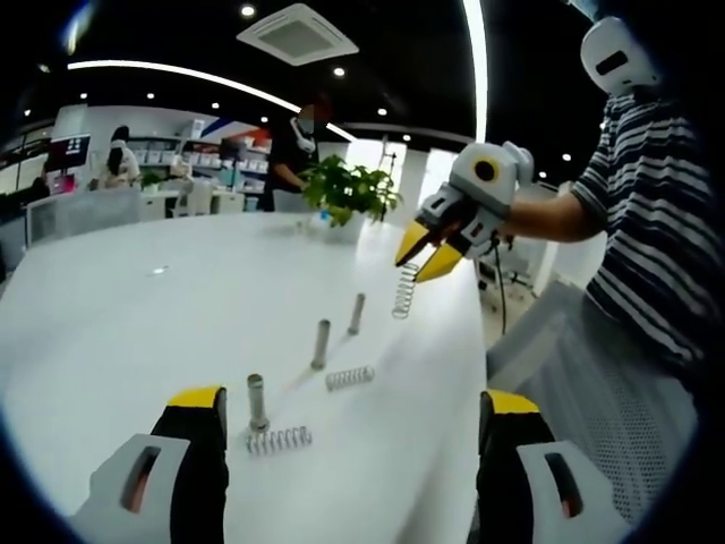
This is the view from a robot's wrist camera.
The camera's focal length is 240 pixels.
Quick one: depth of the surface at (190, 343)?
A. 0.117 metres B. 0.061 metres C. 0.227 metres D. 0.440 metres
C
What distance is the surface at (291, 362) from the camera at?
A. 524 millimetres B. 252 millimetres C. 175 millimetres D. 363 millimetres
B
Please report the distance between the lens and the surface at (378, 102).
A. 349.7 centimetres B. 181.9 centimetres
A
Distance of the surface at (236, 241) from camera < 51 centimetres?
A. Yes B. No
B
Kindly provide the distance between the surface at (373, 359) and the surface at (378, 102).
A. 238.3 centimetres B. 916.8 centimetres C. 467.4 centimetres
C
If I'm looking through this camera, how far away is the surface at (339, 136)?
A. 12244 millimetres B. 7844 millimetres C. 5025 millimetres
C
